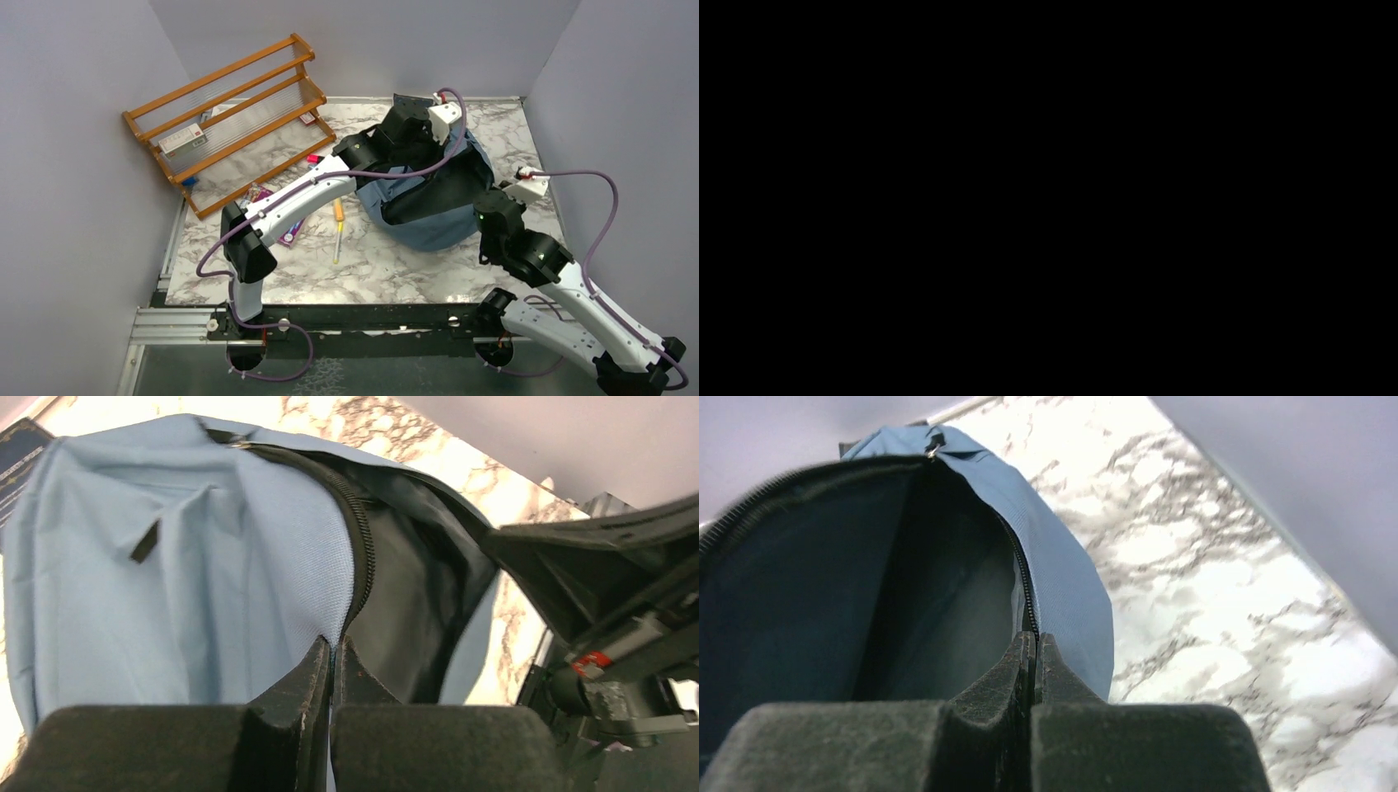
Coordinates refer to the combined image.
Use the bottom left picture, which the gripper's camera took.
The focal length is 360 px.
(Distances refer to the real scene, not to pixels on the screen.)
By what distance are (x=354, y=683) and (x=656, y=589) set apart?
0.14m

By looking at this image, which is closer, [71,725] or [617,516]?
[71,725]

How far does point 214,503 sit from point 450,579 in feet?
0.63

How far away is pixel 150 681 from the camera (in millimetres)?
285

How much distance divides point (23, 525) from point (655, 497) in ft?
2.52

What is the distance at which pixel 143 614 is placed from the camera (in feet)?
0.95

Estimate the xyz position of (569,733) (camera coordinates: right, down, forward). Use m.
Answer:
(0.271, 0.170, 0.443)

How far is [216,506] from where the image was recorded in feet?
0.93

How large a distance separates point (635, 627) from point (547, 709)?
0.35 m

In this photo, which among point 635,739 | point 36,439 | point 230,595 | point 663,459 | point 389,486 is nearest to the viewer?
point 389,486

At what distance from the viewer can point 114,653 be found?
0.952 ft

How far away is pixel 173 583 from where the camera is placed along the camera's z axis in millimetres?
275

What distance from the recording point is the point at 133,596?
293 mm

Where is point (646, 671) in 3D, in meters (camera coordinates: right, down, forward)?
(0.129, 0.032, 0.155)

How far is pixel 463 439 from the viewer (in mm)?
548

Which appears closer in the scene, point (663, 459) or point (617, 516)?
point (617, 516)

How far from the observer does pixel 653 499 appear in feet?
1.71
